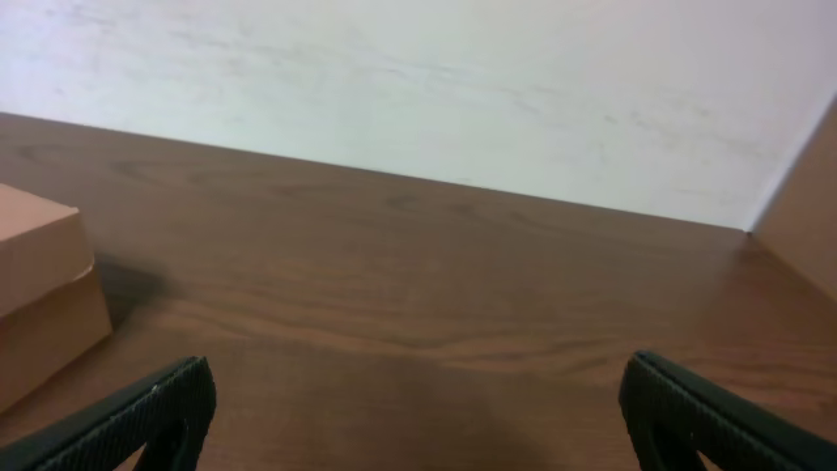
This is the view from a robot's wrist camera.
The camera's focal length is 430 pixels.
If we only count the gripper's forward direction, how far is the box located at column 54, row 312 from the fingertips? About 5.2 in.
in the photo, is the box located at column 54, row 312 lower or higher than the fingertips Higher.
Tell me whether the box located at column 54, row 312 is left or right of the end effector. Left.
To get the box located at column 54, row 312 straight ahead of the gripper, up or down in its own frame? Down.
